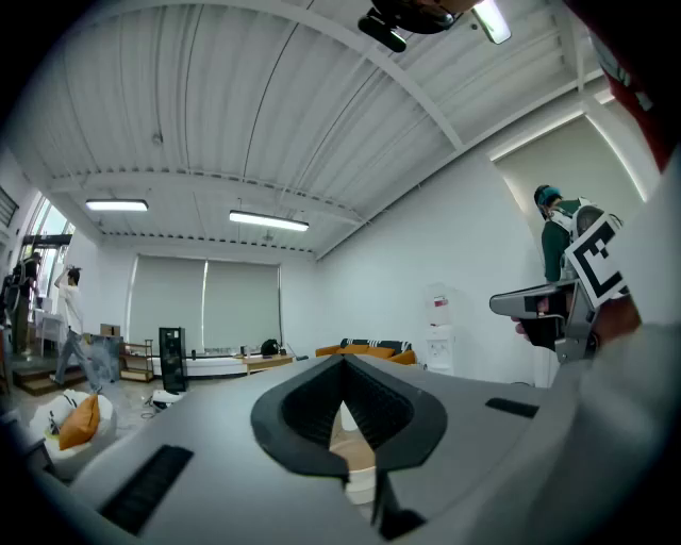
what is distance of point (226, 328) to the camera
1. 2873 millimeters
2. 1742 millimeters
1
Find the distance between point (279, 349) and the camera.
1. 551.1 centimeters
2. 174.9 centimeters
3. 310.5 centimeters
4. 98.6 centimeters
3
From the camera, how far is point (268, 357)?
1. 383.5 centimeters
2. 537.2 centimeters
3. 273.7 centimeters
3
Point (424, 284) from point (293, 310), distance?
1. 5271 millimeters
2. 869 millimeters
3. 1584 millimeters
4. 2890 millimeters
4
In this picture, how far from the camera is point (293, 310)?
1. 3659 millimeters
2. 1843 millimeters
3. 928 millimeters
1
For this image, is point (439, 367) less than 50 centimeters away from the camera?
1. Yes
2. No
2
